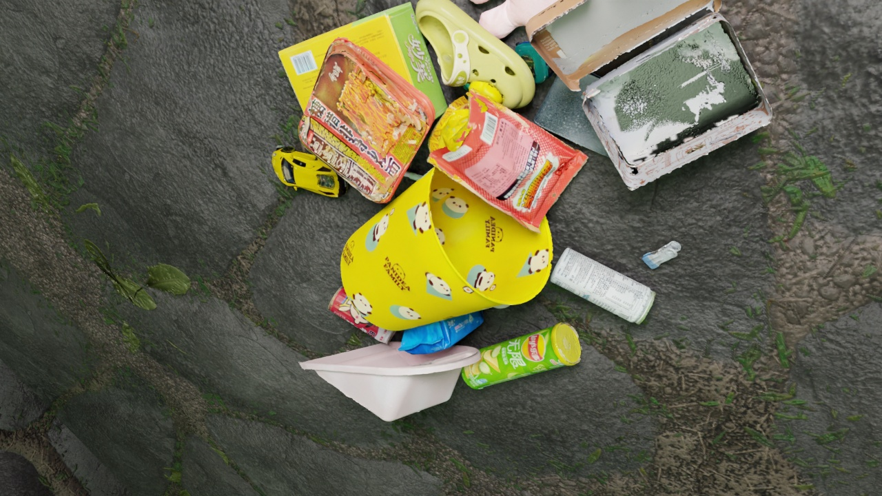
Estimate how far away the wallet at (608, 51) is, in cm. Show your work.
Edge pixels: (567, 85), (654, 23)
Real span ≈ 13.2 cm
Span in the image = sqrt((654 - 567)^2 + (85 - 23)^2) = 107 px
Focal length ≈ 630 px
Distance = focal length * real span / span in the image = 630 * 13.2 / 107 = 77.7 cm
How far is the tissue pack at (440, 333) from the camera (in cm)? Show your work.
Edge pixels: (400, 345), (482, 323)
Real span ≈ 14.3 cm
Span in the image = sqrt((482 - 400)^2 + (345 - 323)^2) = 85 px
Distance = focal length * real span / span in the image = 630 * 14.3 / 85 = 106.0 cm
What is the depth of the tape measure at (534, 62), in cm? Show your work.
Edge pixels: (521, 42), (545, 80)
Real span ≈ 5.7 cm
Span in the image = sqrt((545 - 521)^2 + (80 - 42)^2) = 45 px
Distance = focal length * real span / span in the image = 630 * 5.7 / 45 = 79.8 cm
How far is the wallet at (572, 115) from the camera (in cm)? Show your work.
Edge pixels: (592, 74), (592, 151)
Real span ≈ 9.9 cm
Span in the image = 151 - 74 = 77 px
Distance = focal length * real span / span in the image = 630 * 9.9 / 77 = 81.0 cm
